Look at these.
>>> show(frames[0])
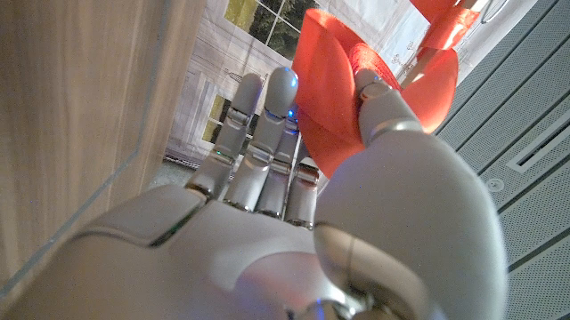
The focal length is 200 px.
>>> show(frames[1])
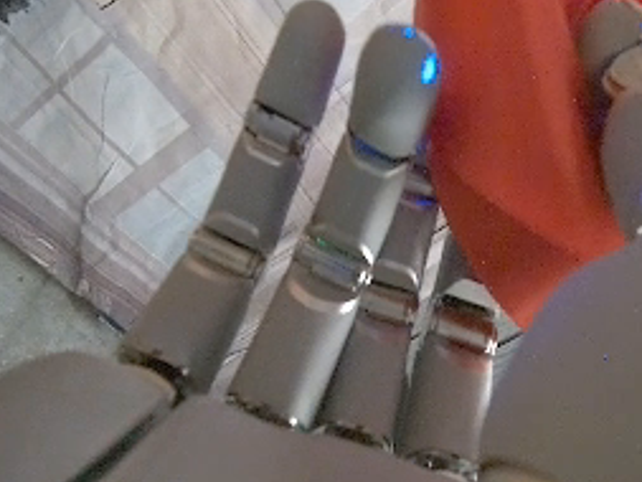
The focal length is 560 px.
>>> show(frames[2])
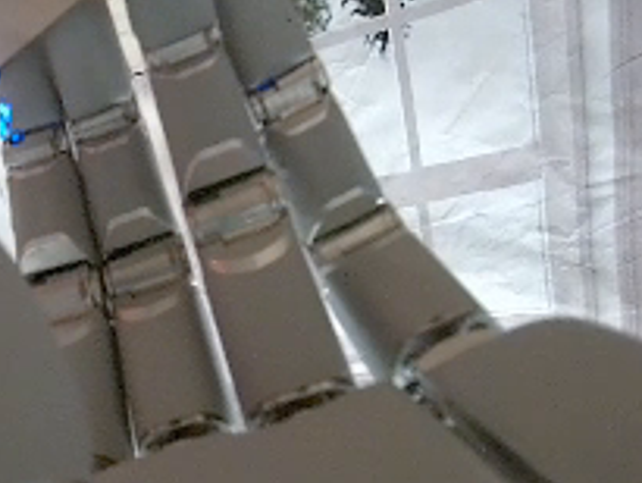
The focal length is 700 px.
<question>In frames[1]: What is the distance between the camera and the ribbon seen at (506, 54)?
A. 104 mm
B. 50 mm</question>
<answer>A. 104 mm</answer>
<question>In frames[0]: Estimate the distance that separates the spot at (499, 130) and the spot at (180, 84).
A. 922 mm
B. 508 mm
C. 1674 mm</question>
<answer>C. 1674 mm</answer>
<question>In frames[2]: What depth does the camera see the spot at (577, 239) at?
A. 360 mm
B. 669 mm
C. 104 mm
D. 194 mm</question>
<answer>B. 669 mm</answer>
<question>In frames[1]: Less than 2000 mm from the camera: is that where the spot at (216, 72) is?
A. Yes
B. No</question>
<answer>A. Yes</answer>
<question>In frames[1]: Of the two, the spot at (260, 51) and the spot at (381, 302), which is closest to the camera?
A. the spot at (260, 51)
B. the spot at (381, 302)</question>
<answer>B. the spot at (381, 302)</answer>
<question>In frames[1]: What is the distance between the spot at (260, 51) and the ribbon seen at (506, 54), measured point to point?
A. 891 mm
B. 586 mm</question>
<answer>B. 586 mm</answer>
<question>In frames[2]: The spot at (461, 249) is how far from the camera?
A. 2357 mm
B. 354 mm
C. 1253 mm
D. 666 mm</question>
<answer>D. 666 mm</answer>
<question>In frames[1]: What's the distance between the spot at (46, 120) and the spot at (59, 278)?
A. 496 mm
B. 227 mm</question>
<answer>B. 227 mm</answer>
